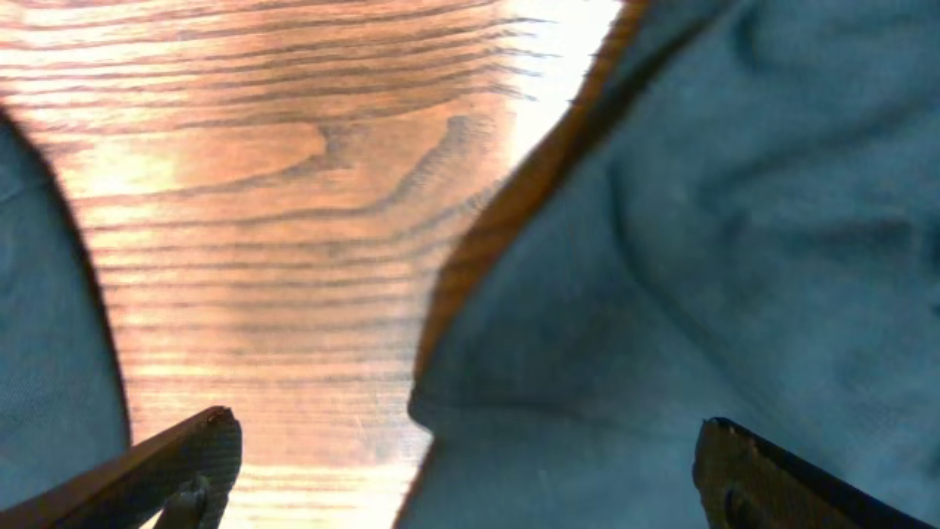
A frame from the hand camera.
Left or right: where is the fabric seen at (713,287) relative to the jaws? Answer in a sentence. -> In this image, the fabric seen at (713,287) sits on the gripper's right.
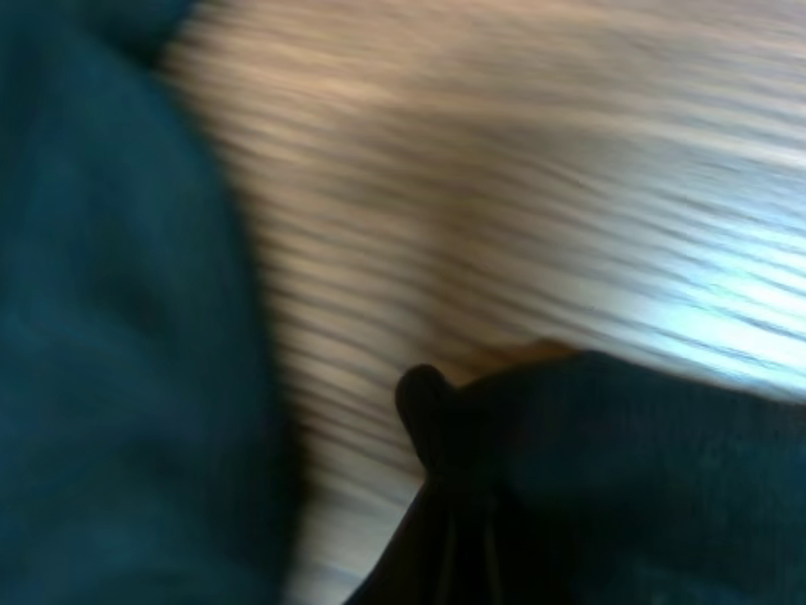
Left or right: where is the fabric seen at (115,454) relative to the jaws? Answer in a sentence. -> In this image, the fabric seen at (115,454) sits on the gripper's left.
